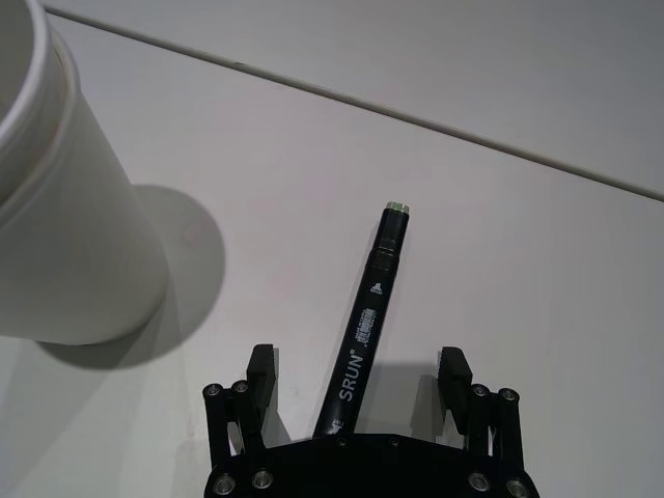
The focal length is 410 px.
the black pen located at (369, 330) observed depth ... 18.0 centimeters
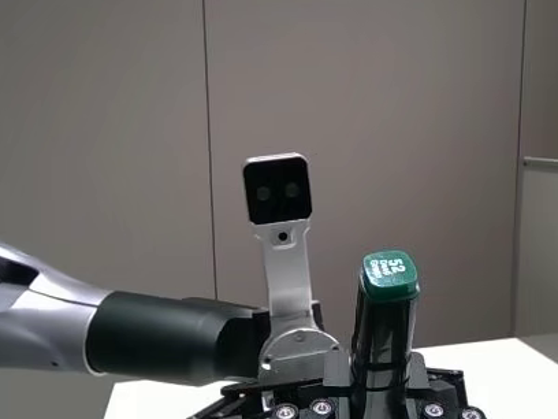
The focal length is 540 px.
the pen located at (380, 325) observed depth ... 15.4 centimeters
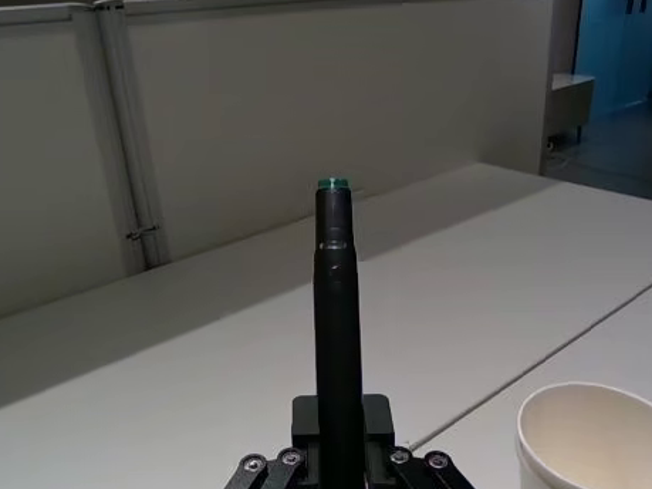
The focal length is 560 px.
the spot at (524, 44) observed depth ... 119.4 centimeters
